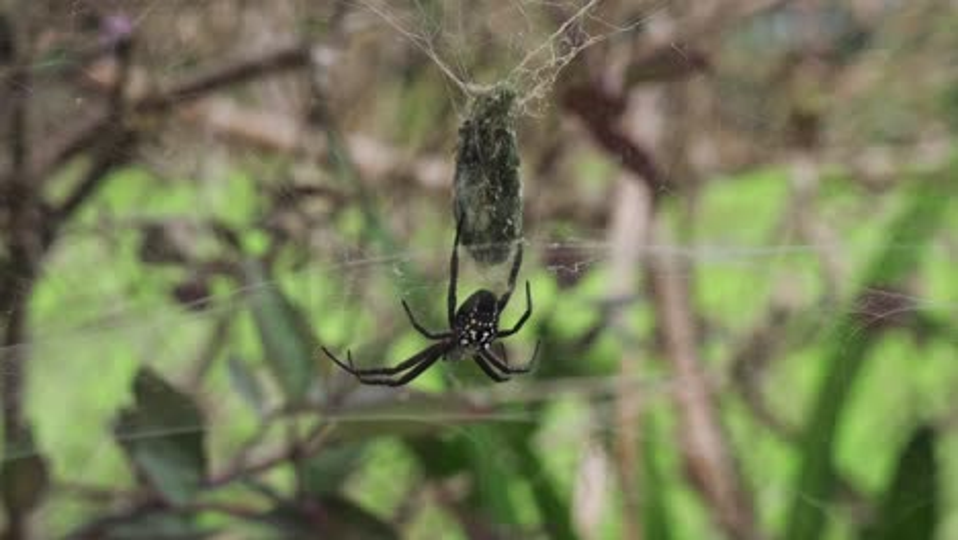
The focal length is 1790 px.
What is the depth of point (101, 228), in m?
0.388
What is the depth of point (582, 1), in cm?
28.0
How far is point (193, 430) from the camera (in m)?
0.351
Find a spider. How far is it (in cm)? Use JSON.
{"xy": [459, 334], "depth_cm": 29.9}
